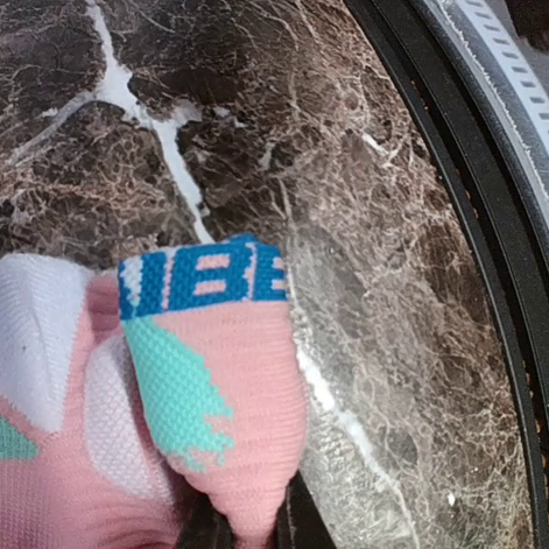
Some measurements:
### what's the side-to-side gap from the fingers to the sock at (x=205, y=324)
left: 0.4 in

### To center the gripper's aim on the sock at (x=205, y=324), which vertical direction in the camera picture?
up

